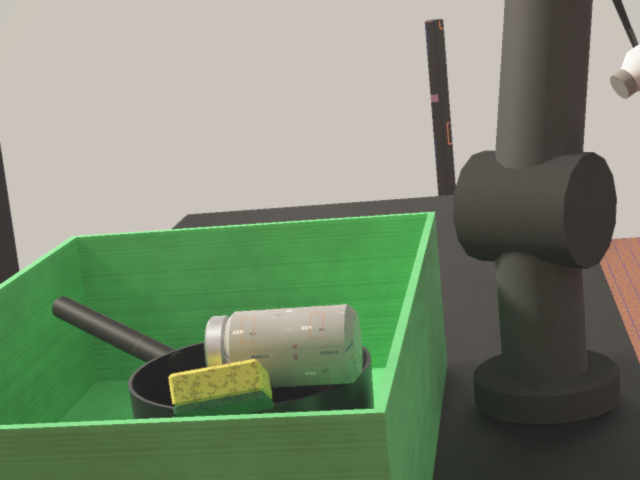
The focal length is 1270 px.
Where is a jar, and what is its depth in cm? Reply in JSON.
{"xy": [290, 343], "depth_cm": 95.6}
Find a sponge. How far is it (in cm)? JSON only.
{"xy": [221, 390], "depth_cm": 85.5}
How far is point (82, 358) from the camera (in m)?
1.388
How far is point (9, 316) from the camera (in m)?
1.199
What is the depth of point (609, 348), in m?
1.385
